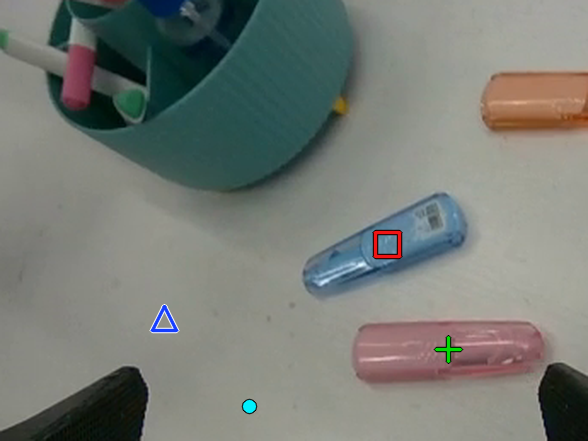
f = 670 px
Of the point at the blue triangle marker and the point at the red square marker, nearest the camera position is the point at the red square marker.
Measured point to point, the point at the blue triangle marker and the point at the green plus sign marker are 7 inches apart.
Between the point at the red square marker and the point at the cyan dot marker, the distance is 4 inches.
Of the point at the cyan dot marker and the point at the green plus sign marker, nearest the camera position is the point at the green plus sign marker.
